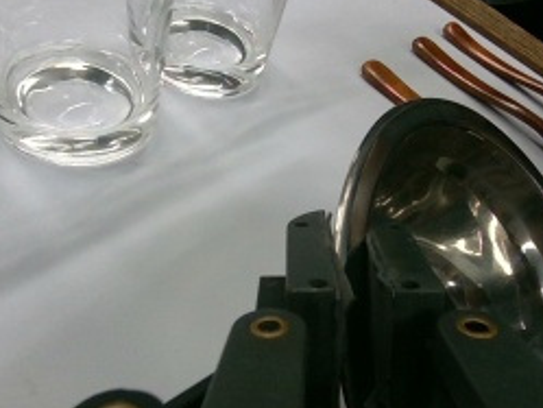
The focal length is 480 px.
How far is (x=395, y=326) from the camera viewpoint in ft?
0.25

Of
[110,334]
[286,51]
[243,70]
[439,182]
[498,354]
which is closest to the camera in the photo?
[498,354]

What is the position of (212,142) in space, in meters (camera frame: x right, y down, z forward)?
(-0.026, -0.028, 0.219)

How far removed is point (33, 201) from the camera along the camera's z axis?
0.18 m

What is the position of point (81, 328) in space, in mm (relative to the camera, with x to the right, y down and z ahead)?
(-61, 40, 155)

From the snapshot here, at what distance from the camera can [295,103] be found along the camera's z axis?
0.25 metres

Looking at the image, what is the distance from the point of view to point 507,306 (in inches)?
6.84

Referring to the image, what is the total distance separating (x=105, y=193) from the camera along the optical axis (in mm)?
189

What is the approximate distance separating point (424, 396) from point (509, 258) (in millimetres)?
125

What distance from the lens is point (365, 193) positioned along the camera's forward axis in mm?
118

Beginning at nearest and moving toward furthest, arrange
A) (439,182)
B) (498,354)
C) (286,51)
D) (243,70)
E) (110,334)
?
(498,354) → (110,334) → (439,182) → (243,70) → (286,51)

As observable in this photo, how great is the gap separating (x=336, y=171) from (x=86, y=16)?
0.414 ft

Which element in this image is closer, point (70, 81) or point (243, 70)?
point (70, 81)

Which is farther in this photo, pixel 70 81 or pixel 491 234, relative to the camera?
pixel 491 234

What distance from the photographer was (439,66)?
0.30 metres

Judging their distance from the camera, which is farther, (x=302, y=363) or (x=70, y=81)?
(x=70, y=81)

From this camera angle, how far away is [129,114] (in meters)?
0.18

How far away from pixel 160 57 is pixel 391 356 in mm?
143

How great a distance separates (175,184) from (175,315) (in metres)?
0.06

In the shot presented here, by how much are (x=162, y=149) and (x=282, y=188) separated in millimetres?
55

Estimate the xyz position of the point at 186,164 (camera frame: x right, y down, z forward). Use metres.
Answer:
(-0.036, -0.017, 0.208)

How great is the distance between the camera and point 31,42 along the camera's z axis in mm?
149

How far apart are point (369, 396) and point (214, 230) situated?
116 mm
